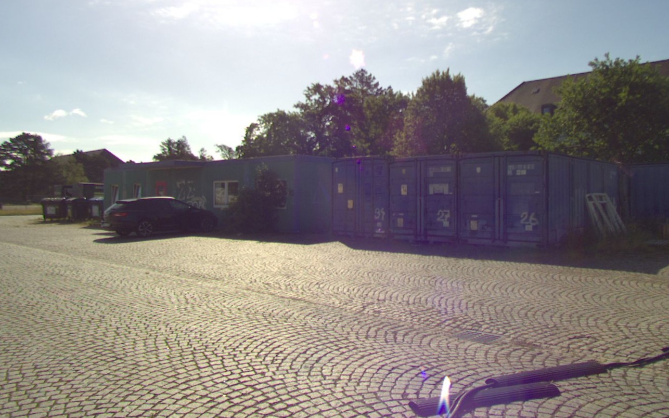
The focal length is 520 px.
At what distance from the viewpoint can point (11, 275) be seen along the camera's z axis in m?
11.2

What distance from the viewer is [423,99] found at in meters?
45.2

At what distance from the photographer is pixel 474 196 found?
1427cm

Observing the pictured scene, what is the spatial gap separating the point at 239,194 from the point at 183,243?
152 inches

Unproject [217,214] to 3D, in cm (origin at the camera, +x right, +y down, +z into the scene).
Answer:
(-515, 23, 2325)

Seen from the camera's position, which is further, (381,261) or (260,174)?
(260,174)

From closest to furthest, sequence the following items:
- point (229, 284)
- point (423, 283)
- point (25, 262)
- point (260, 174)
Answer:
point (423, 283), point (229, 284), point (25, 262), point (260, 174)

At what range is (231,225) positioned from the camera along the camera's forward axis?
68.8 ft

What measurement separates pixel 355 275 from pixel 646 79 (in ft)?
93.5

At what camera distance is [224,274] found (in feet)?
37.6

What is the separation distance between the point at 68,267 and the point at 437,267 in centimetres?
896

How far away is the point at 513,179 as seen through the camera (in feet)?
44.2

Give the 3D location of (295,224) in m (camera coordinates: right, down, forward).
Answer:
(-1.48, 0.56, 19.97)

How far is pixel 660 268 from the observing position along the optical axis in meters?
10.7

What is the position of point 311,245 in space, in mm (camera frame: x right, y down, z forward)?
(-746, 1168, 17346)

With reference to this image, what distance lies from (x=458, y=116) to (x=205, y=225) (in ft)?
93.0

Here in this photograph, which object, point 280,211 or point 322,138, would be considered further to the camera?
point 322,138

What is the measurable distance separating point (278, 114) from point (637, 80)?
107ft

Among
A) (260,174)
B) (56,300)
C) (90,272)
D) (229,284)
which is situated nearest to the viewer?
(56,300)

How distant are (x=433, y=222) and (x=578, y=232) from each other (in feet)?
13.6

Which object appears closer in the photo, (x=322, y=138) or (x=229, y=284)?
(x=229, y=284)

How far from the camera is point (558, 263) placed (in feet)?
38.4

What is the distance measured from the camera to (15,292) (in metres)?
9.22
